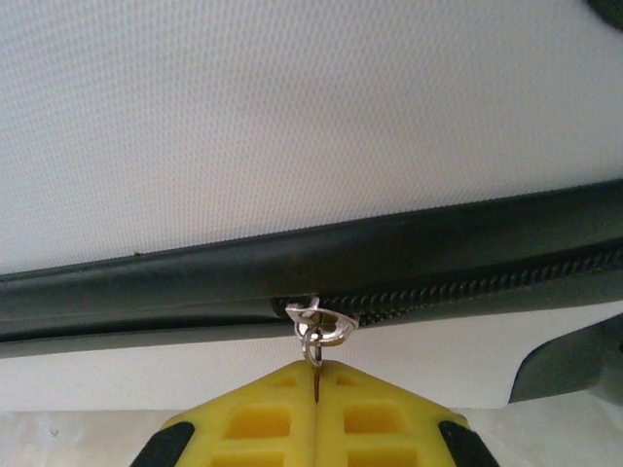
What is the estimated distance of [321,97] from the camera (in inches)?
2.47

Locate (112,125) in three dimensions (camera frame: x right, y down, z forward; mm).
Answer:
(-36, -20, 68)

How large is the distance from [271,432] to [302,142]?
0.180 feet

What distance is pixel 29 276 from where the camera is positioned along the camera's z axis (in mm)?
94

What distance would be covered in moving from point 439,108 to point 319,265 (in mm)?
36

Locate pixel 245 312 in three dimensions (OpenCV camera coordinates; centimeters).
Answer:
(-1.7, 1.9, 9.9)

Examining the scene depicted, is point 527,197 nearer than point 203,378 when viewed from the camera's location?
Yes

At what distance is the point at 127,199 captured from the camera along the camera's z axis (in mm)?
78

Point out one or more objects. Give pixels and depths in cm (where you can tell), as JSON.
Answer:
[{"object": "black zipper band", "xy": [409, 248]}, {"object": "white shell", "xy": [292, 118], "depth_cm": 6.5}]

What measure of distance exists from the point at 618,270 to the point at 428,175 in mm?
46

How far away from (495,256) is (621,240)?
2.3 cm

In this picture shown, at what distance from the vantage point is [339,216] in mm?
77

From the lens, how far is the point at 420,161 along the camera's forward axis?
69mm

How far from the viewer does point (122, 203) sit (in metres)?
0.08

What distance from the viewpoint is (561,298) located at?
0.287 feet

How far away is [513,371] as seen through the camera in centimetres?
12.4

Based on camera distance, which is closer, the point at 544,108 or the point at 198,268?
the point at 544,108

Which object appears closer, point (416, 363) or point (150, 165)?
point (150, 165)
